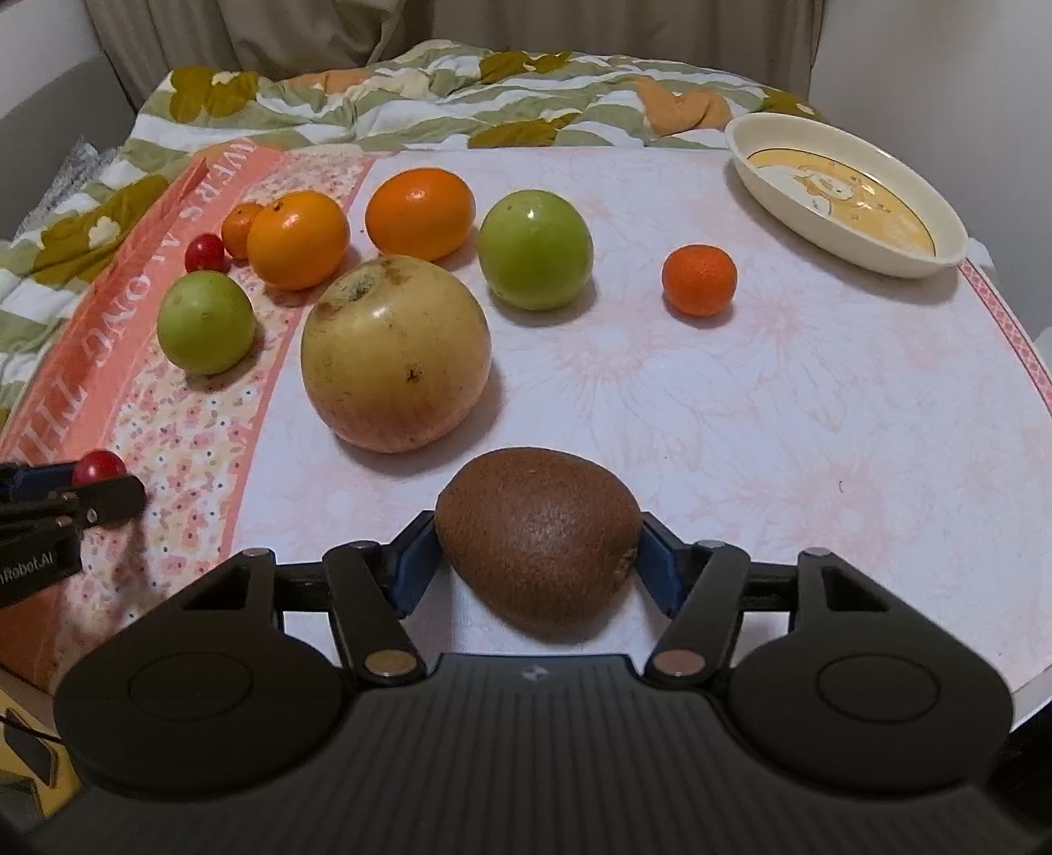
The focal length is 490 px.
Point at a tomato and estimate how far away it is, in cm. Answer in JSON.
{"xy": [111, 464], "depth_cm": 15.4}
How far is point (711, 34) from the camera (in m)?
1.076
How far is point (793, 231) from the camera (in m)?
0.273
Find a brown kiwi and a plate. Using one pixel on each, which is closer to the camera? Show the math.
Brown kiwi: pixel (542, 529), depth ≈ 12.3 cm
Plate: pixel (827, 182), depth ≈ 30.8 cm
Comparison: 12.3 < 30.8
Answer: brown kiwi
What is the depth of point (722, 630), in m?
0.064
